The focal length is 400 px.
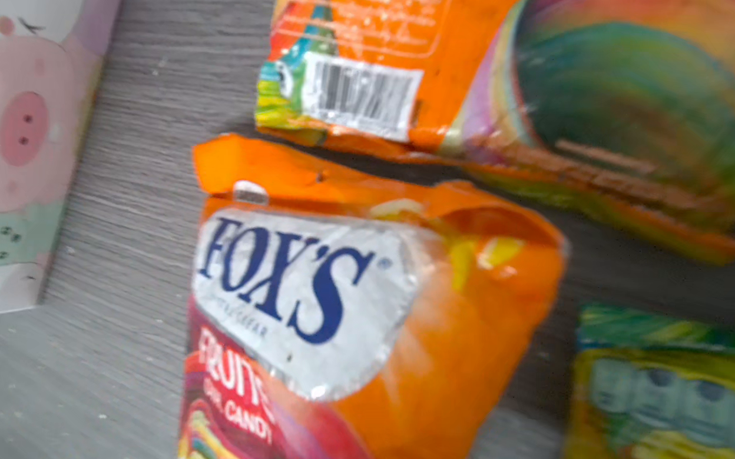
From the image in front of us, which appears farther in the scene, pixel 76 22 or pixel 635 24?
pixel 76 22

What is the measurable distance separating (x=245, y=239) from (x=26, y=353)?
8.20 inches

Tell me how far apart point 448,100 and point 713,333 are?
7.8 centimetres

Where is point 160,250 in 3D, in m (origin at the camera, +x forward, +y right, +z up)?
(0.170, -0.094, -0.009)

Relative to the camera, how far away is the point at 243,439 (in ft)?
0.283

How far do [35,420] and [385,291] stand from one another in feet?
0.851

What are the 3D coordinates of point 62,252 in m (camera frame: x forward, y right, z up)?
(0.194, -0.162, -0.011)

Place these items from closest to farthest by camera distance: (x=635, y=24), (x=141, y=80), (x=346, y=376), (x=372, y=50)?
1. (x=346, y=376)
2. (x=635, y=24)
3. (x=372, y=50)
4. (x=141, y=80)

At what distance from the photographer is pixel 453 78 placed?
0.106 meters

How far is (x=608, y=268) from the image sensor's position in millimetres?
115

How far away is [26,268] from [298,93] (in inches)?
6.86

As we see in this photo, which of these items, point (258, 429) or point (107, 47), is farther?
point (107, 47)

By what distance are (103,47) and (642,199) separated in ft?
0.697

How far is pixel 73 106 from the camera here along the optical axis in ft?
0.574

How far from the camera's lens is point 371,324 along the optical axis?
72mm

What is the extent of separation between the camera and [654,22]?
0.091 meters

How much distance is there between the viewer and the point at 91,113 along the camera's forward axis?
7.27 inches

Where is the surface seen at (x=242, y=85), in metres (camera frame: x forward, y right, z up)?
(0.155, -0.049, 0.052)

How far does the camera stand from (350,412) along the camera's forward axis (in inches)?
2.68

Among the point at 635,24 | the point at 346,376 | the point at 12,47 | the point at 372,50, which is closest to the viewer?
the point at 346,376

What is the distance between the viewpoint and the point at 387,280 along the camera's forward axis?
0.246 ft

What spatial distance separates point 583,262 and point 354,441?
8.4 centimetres

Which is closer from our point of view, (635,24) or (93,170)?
(635,24)
